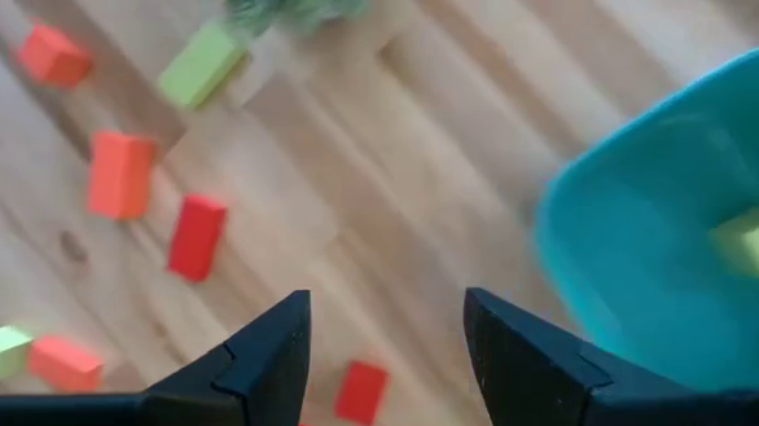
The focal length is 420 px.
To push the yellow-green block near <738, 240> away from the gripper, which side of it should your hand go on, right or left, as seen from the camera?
left
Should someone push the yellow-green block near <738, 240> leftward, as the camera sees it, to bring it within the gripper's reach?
yes
